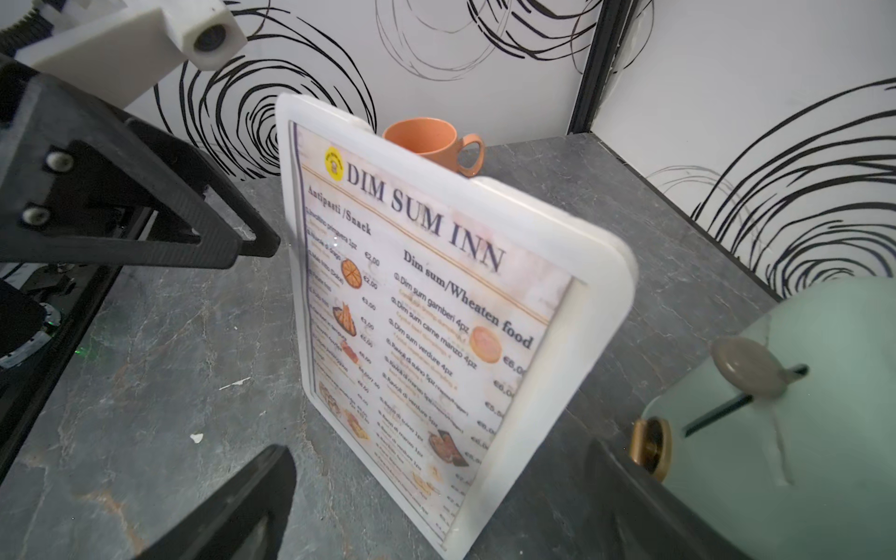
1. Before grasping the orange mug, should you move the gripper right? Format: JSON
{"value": false}
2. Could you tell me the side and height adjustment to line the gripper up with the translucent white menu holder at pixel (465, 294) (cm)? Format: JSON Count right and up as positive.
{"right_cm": 0.8, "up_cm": 3.2}
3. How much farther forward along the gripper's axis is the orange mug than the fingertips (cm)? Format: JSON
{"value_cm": 37.7}
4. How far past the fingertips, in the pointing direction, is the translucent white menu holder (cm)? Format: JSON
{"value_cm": 3.8}
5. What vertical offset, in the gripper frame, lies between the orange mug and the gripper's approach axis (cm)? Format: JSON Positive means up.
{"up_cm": 6.3}
